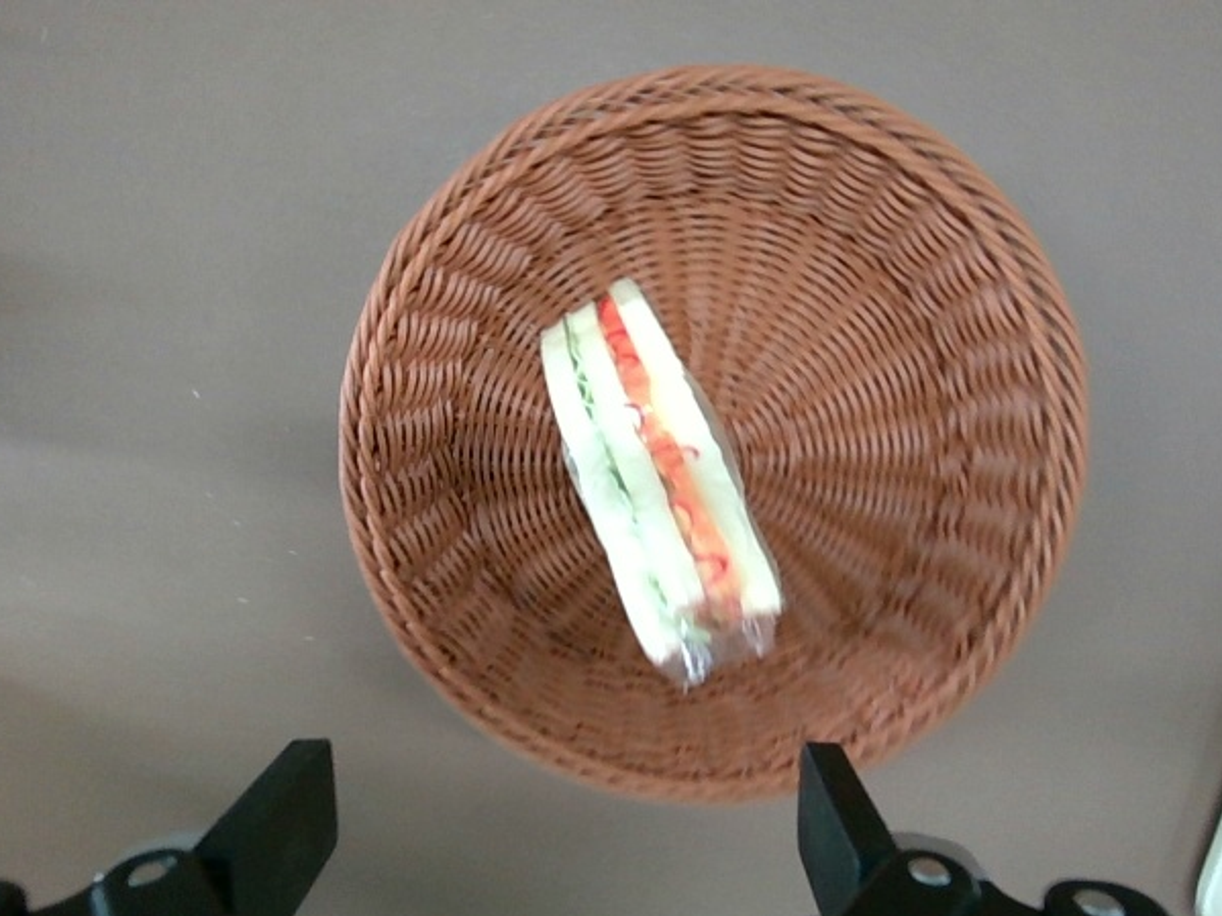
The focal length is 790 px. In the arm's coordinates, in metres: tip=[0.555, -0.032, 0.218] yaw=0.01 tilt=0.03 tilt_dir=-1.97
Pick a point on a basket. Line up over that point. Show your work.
Basket: at (935, 309)
Where the gripper would land: (608, 524)
Offset right in the picture ≈ 0.139 m
Offset up in the picture ≈ 0.096 m
Picture right, in the arm's axes = (cos(yaw), sin(yaw)) = (cos(0.01), sin(0.01)) = (1.000, 0.010)
Picture up, in the arm's axes = (-sin(yaw), cos(yaw)) = (-0.010, 1.000)
Move = offset right × picture right + offset up × picture up = 0.139 × (1.000, 0.010) + 0.096 × (-0.010, 1.000) = (0.138, 0.097) m
New position = tip + move = (0.555, -0.032) + (0.138, 0.097) = (0.693, 0.065) m
Length of the move = √(0.138² + 0.097²) = 0.169 m
Lined up to begin with (within 0.02 m)? 0.169 ≥ 0.02, so no
